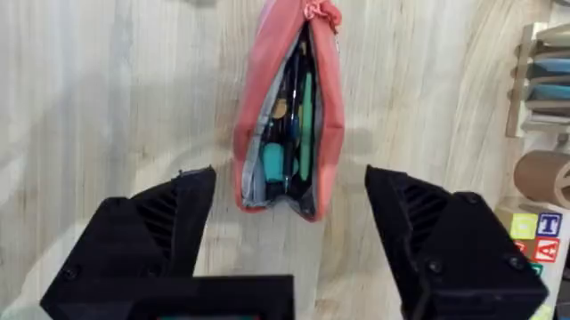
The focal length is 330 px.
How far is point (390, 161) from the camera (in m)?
0.379
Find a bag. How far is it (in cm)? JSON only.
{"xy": [289, 125], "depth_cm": 33.0}
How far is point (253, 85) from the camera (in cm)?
28.3
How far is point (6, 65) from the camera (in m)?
0.338
